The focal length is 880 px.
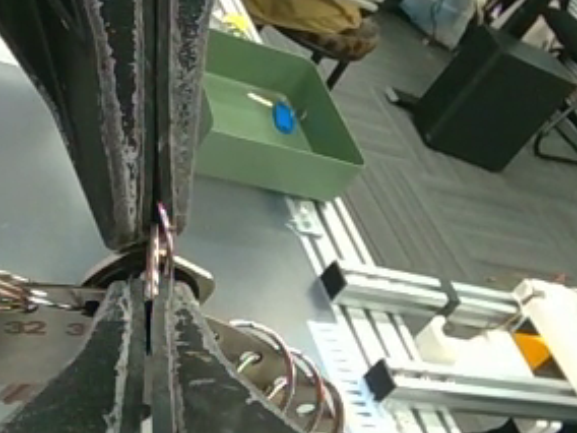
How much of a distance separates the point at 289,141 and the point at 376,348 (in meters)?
0.27

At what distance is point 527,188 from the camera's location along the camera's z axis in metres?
3.59

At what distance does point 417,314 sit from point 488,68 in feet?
8.19

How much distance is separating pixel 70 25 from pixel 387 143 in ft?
10.03

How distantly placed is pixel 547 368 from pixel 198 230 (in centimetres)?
41.0

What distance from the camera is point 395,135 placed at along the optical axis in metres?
3.25

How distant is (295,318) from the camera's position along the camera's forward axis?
78.8 centimetres

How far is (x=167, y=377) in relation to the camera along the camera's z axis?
3.95 inches

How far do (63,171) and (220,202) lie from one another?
163mm

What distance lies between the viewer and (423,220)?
2874 millimetres

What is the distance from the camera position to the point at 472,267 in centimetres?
282.7

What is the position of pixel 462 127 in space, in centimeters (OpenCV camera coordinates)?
(62.5, -33.4, 336.9)

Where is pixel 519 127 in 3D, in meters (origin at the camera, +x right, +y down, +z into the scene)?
(0.845, -0.339, 3.437)

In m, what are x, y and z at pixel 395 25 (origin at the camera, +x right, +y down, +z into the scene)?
(0.476, -0.887, 4.150)

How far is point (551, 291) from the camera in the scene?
984 mm

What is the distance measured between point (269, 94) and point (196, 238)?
0.965 feet

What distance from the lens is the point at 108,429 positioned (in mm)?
84

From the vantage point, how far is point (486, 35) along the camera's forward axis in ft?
10.96
